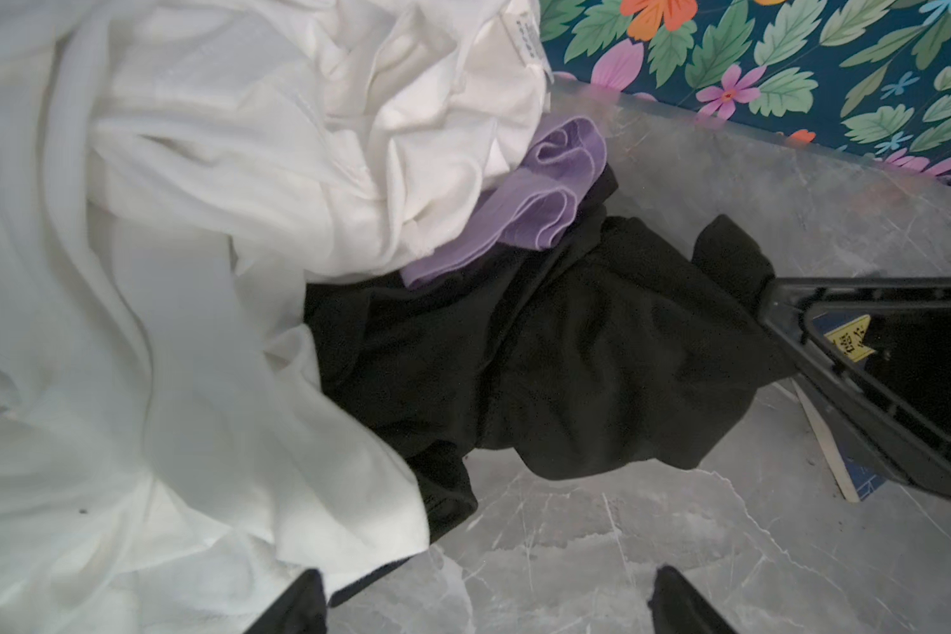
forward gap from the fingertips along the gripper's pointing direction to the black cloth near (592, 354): 10.3 cm
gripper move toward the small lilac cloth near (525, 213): Right: 1.5 cm, then up: 5.4 cm, then forward: 13.1 cm
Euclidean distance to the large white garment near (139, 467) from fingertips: 14.3 cm
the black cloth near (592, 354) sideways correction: Right: 4.4 cm
